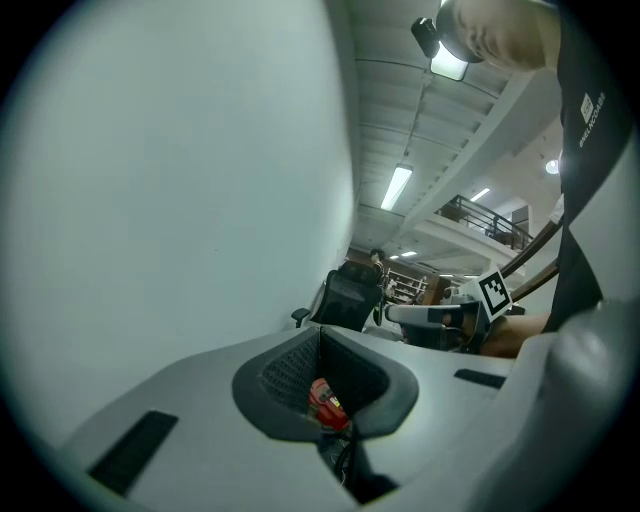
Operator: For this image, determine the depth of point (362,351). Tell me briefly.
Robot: In this image, the depth of point (362,351) is roughly 0.07 m.
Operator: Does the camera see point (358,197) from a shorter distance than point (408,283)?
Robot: Yes
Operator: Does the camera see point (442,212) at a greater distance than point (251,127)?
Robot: Yes
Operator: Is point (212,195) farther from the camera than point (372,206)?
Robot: No
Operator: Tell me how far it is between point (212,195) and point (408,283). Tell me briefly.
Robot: Point (408,283) lies at a distance from point (212,195) of about 5.79 m.
